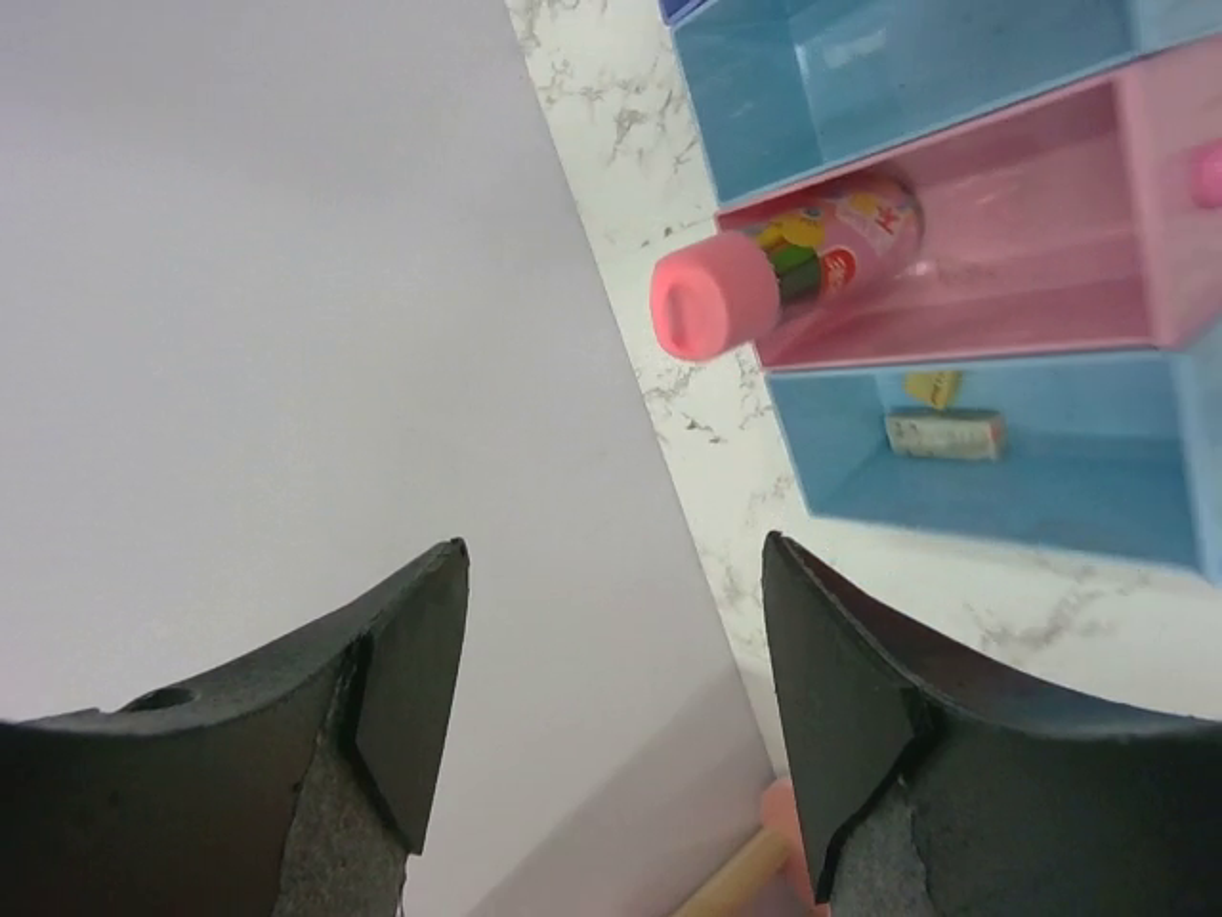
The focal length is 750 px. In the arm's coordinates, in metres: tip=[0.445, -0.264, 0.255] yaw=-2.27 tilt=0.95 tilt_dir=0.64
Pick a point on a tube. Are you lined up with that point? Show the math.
Tube: at (831, 247)
Where the gripper would land if it went straight down: (1165, 252)
Gap right in the picture ~ -0.091 m
Gap up in the picture ~ -0.013 m
Picture right, in the arm's axes = (cos(yaw), sin(yaw)) = (cos(-2.27), sin(-2.27)) = (-0.644, -0.765)
Picture up, in the arm's axes = (-sin(yaw), cos(yaw)) = (0.765, -0.644)
Move = gap right * picture right + gap up * picture up = -0.091 * (-0.644, -0.765) + (-0.013) * (0.765, -0.644) = (0.049, 0.078) m
Target = tip + move = (0.445, -0.264) + (0.049, 0.078) = (0.494, -0.186) m
Distance to move = sqrt(0.049**2 + 0.078**2) = 0.092 m
Lined up (within 0.02 m)? 0.092 >= 0.02, so no
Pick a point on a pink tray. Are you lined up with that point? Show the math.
Pink tray: at (1041, 258)
Where the gripper would land if it went straight down: (1165, 252)
Gap right in the picture ~ -0.040 m
Gap up in the picture ~ -0.016 m
Picture right, in the arm's axes = (cos(yaw), sin(yaw)) = (cos(-2.27), sin(-2.27)) = (-0.644, -0.765)
Picture up, in the arm's axes = (-sin(yaw), cos(yaw)) = (0.765, -0.644)
Move = gap right * picture right + gap up * picture up = -0.040 * (-0.644, -0.765) + (-0.016) * (0.765, -0.644) = (0.014, 0.041) m
Target = tip + move = (0.445, -0.264) + (0.014, 0.041) = (0.459, -0.223) m
Distance to move = sqrt(0.014**2 + 0.041**2) = 0.043 m
Lined up (within 0.02 m)? 0.043 >= 0.02, so no
